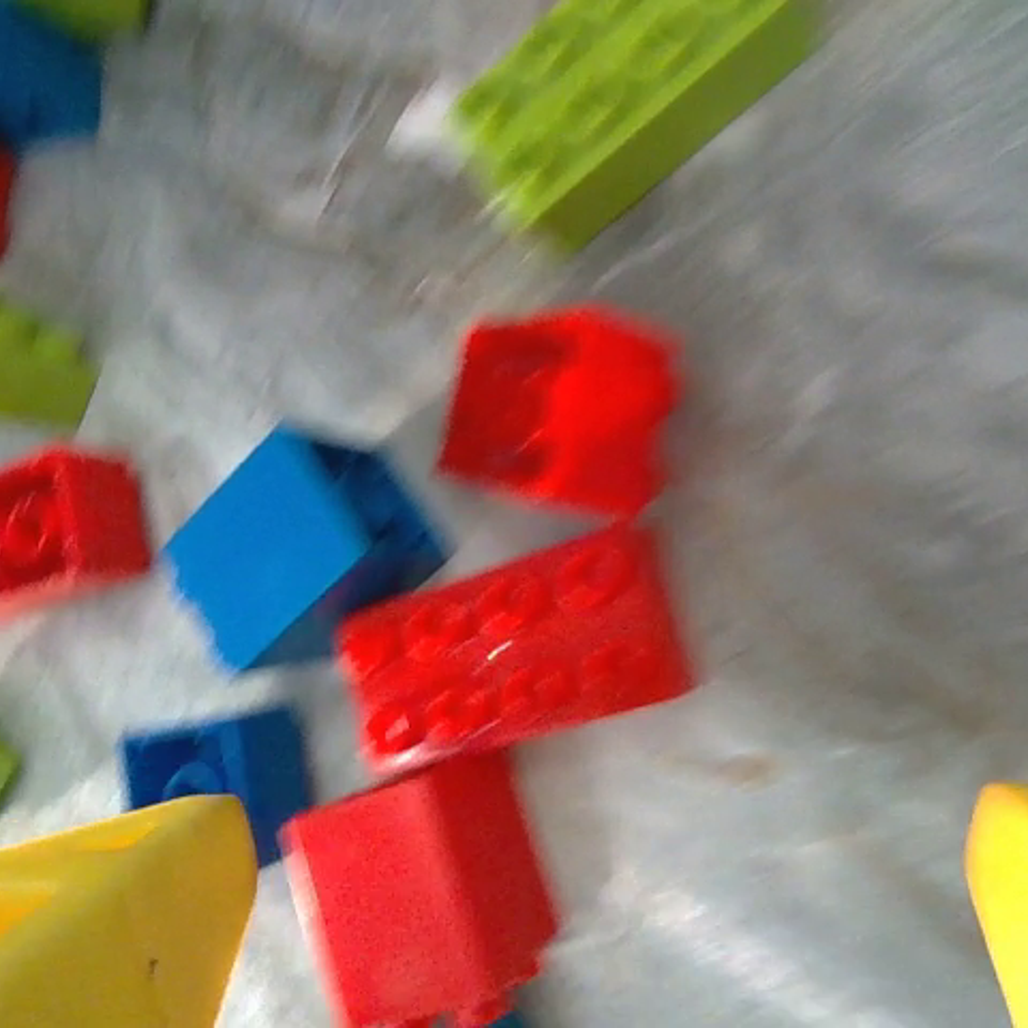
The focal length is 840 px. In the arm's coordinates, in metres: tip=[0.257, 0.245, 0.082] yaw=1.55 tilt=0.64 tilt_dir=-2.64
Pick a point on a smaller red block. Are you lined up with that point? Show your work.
Smaller red block: pixel (418, 889)
Going straight down, the gripper lands at: (735, 737)
Error right in the image ≈ -0.050 m
Error up in the image ≈ -0.023 m
Image right, in the arm's axes = (cos(yaw), sin(yaw)) = (cos(1.55), sin(1.55)) = (0.021, 1.000)
Image up, in the arm's axes = (-sin(yaw), cos(yaw)) = (-1.000, 0.021)
Move = error right · image right + error up · image up = -0.050 · (0.021, 1.000) + (-0.023) · (-1.000, 0.021) = (0.022, -0.050) m
New position = tip + move = (0.257, 0.245) + (0.022, -0.050) = (0.279, 0.195) m
Distance to move = √(0.022² + (-0.050)²) = 0.055 m
Lined up (within 0.02 m)? 0.055 ≥ 0.02, so no
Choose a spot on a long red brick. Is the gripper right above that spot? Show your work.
Long red brick: pixel (515, 643)
Going straight down, the gripper lands at: (735, 737)
Error right in the image ≈ -0.034 m
Error up in the image ≈ 0.018 m
Image right, in the arm's axes = (cos(yaw), sin(yaw)) = (cos(1.55), sin(1.55)) = (0.021, 1.000)
Image up, in the arm's axes = (-sin(yaw), cos(yaw)) = (-1.000, 0.021)
Move = error right · image right + error up · image up = -0.034 · (0.021, 1.000) + 0.018 · (-1.000, 0.021) = (-0.019, -0.034) m
New position = tip + move = (0.257, 0.245) + (-0.019, -0.034) = (0.238, 0.211) m
Distance to move = √((-0.019)² + (-0.034)²) = 0.039 m
Lined up (within 0.02 m)? 0.039 ≥ 0.02, so no
